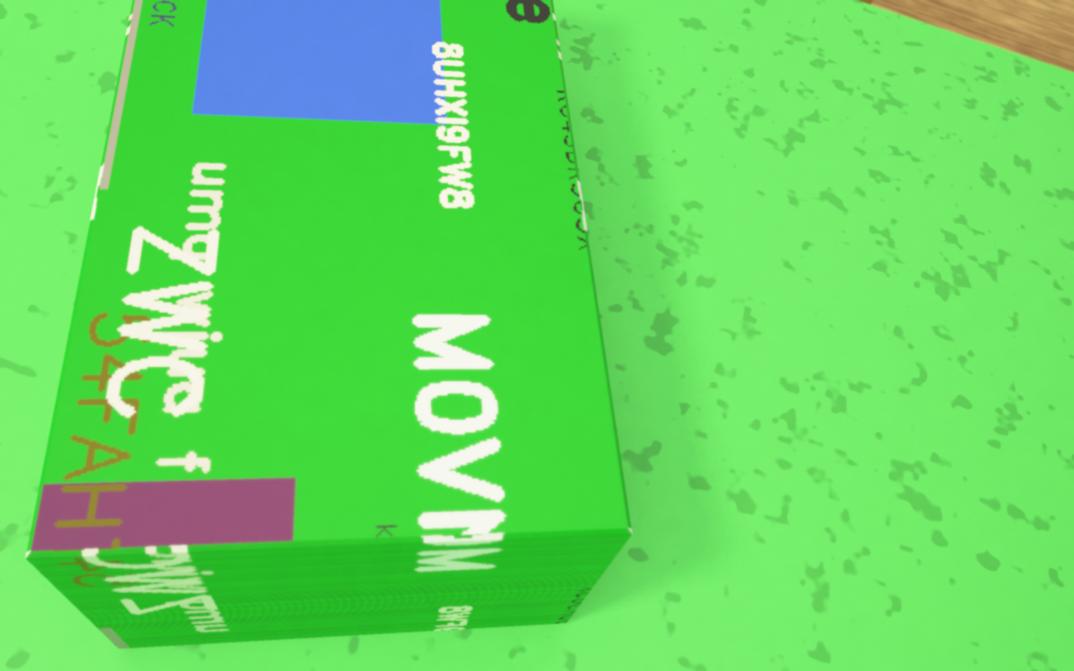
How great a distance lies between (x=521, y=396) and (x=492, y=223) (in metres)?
0.038

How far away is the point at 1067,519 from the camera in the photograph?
0.772 feet

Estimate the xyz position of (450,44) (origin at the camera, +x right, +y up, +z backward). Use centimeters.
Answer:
(-1.9, 6.4, -20.2)

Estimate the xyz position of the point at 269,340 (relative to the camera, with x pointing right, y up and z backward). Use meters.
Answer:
(-0.046, -0.001, -0.158)

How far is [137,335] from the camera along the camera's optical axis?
0.506 ft

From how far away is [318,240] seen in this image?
17.0cm

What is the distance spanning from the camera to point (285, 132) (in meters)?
0.182

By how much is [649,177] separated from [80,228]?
0.511ft

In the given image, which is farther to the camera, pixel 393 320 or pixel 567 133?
pixel 567 133

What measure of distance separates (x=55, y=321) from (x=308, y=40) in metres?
0.092

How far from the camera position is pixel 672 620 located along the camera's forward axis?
20.6cm

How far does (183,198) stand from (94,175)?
3.58 inches

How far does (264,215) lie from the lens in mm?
171

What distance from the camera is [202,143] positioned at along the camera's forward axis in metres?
0.177

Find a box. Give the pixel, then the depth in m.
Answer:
(333, 333), 0.160 m

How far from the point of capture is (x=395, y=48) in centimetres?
19.9

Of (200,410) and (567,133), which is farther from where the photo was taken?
(567,133)

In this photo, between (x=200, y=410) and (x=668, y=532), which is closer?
(x=200, y=410)
